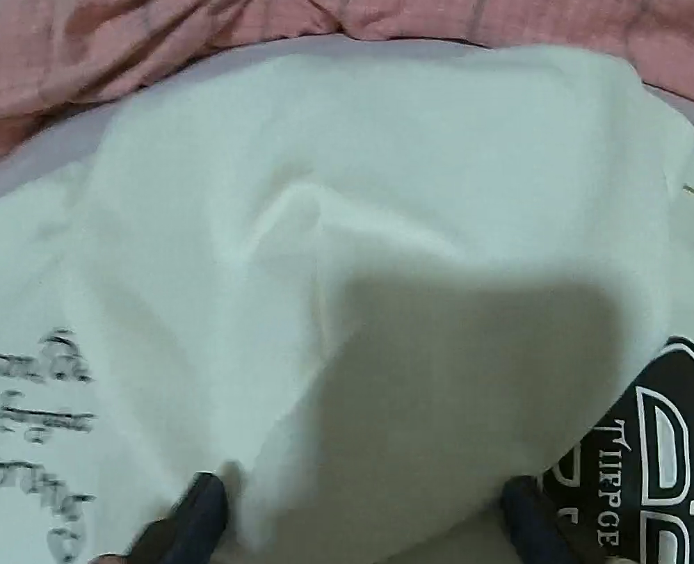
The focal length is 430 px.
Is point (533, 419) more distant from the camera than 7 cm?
Yep
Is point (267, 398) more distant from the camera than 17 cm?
Nope
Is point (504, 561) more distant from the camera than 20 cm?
Nope
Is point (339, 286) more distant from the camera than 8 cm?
Yep
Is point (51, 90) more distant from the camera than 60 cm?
Nope
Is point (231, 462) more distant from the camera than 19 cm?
Nope
